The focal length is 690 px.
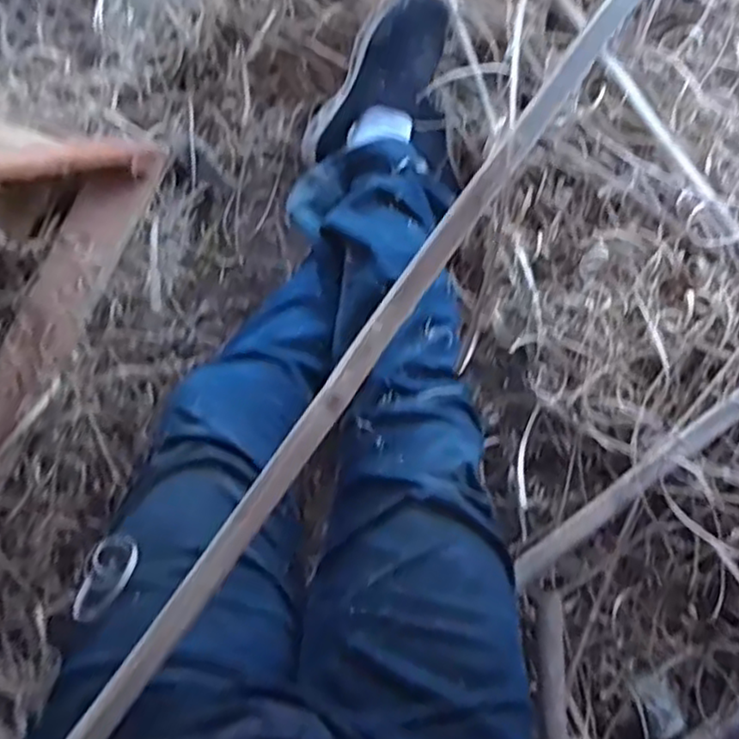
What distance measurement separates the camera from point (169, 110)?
94.9 centimetres

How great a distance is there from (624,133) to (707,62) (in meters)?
0.13

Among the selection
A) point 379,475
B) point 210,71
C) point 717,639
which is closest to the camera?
point 379,475

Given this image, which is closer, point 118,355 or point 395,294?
point 395,294

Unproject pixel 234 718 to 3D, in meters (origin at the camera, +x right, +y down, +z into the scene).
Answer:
(-0.093, 0.242, 0.530)

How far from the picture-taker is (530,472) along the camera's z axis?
78.3cm

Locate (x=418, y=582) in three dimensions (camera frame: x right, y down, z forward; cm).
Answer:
(4.1, 16.2, 56.0)

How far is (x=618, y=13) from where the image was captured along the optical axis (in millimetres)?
510

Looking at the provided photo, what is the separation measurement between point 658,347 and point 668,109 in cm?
29.3

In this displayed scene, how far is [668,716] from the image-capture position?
27.42 inches

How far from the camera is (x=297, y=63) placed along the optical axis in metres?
0.94

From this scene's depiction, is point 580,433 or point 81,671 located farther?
point 580,433

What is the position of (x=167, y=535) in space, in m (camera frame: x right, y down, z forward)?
(-0.161, 0.131, 0.597)

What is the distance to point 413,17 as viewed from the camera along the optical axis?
762mm

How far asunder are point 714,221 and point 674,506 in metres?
0.30

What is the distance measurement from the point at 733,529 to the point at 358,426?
394 millimetres

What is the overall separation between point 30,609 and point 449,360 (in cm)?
51.1

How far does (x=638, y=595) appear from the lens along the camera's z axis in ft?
2.34

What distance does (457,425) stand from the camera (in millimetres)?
599

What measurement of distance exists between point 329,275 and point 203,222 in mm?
260

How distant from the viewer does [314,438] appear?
52.5 centimetres

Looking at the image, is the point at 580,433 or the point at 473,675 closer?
the point at 473,675

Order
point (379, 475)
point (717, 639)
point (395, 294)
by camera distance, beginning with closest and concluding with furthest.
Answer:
point (395, 294) < point (379, 475) < point (717, 639)
